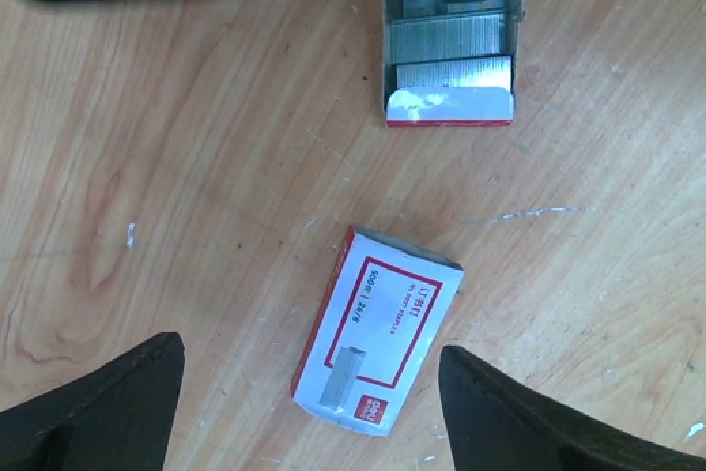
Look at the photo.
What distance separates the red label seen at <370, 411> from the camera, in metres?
Roughly 0.191 metres
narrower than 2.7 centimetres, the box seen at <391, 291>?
No
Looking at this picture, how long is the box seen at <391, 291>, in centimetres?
Roughly 6.9 centimetres
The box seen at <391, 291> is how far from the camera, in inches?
Roughly 6.9 inches
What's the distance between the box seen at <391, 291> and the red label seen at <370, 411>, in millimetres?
Roughly 47 millimetres
